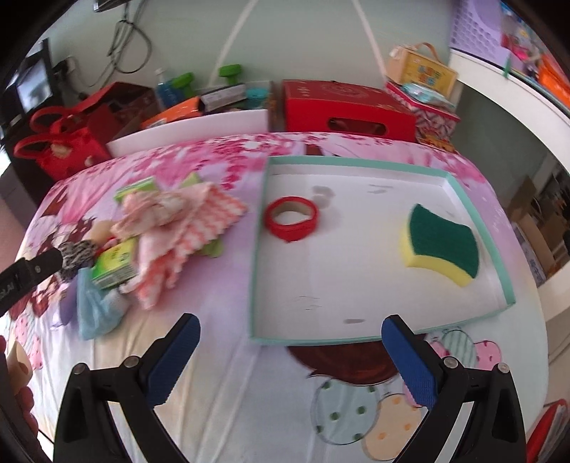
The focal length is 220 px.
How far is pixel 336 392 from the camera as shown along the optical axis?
0.489ft

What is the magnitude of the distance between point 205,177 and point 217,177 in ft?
0.069

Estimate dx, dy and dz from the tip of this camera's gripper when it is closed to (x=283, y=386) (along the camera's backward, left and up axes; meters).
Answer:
(-0.024, 0.006, -0.072)

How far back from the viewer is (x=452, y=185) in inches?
10.55

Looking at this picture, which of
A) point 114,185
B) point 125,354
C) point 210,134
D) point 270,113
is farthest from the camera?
point 270,113

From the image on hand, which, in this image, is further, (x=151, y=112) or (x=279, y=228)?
(x=151, y=112)

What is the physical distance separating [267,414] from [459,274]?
0.230m

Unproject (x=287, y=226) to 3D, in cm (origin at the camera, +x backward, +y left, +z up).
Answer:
(-22.2, 0.1, 2.5)

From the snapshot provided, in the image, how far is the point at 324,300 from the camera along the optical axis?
0.195 metres

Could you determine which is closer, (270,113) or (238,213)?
(238,213)

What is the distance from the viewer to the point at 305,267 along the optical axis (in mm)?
213

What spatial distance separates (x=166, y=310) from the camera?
18.5 centimetres

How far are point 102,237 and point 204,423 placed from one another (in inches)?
10.28

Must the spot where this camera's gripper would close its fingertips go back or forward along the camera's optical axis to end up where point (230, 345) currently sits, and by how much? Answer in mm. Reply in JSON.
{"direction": "forward", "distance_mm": 42}

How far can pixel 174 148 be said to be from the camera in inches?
13.96

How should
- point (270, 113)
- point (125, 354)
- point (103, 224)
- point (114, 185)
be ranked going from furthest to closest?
point (270, 113) → point (114, 185) → point (103, 224) → point (125, 354)

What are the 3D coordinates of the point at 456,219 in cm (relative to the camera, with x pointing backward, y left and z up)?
(-25.0, -24.5, 4.7)

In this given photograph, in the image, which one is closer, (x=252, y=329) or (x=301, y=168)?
(x=252, y=329)

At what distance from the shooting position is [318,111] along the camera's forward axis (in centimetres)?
41.2

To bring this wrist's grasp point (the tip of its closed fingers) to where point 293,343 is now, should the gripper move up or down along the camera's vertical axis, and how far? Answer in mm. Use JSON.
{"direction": "down", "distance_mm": 36}

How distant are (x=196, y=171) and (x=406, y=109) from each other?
21.02 inches

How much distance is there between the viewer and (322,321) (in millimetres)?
183

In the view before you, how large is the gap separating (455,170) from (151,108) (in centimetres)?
87.8

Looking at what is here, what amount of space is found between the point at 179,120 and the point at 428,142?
0.640 m

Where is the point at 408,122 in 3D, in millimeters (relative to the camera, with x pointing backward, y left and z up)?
(-420, -300, 324)

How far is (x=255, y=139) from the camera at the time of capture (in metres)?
0.357

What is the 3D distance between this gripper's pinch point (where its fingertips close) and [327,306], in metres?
0.072
